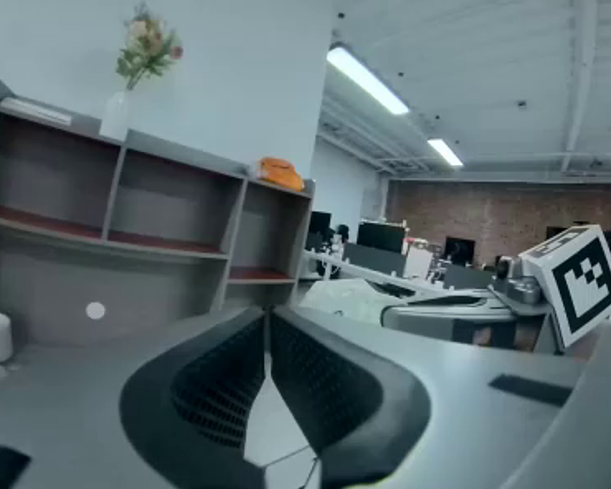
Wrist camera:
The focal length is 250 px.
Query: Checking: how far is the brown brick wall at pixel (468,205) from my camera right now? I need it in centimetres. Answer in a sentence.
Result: That's 442.0 cm.
